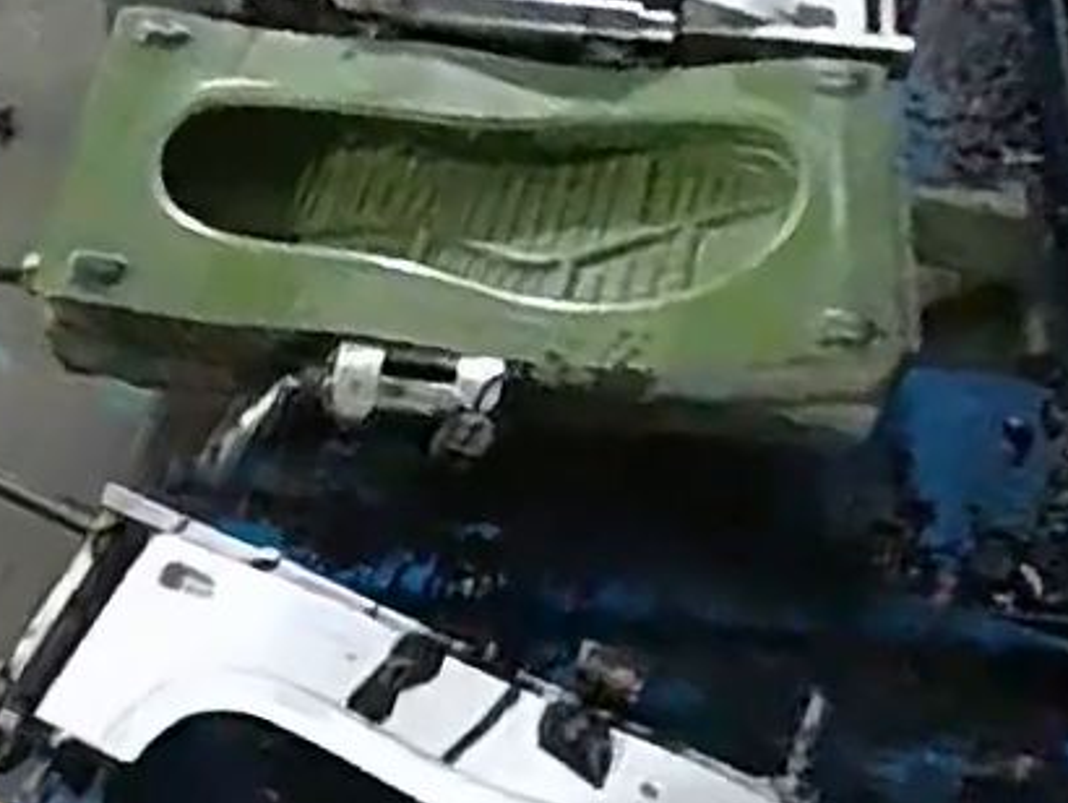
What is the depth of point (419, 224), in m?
0.664
